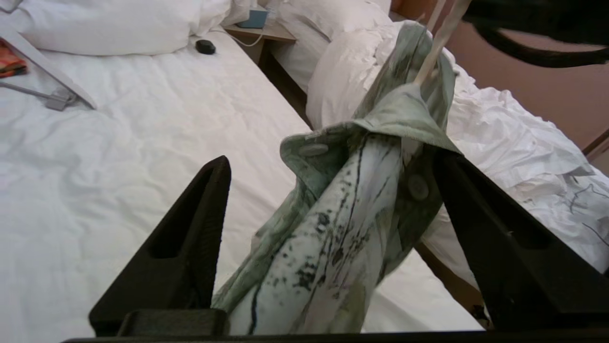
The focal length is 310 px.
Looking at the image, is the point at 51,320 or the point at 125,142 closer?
the point at 51,320

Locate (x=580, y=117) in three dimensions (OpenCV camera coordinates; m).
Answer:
(1.796, -0.384, 1.989)

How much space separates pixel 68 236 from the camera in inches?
16.74

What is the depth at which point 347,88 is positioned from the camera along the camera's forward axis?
47.23 inches

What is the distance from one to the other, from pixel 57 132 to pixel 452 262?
1.111m

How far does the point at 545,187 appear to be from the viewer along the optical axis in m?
0.962

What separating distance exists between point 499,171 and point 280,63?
1.212 m

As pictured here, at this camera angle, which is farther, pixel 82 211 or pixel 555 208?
pixel 555 208

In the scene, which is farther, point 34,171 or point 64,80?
point 64,80

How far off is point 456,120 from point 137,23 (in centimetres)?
99.4

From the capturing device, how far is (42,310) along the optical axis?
35.8cm

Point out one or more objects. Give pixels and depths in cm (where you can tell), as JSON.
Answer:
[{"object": "wide flat white hanger", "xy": [48, 71]}, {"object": "smooth white sheet", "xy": [118, 157], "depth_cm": 54.4}]

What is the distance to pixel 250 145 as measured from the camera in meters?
0.683

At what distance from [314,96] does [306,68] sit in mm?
342

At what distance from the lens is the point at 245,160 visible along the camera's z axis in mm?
641

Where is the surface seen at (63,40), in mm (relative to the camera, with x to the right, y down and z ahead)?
(-517, -294, 661)

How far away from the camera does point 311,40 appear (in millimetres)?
1520

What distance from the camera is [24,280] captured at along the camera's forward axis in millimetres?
373
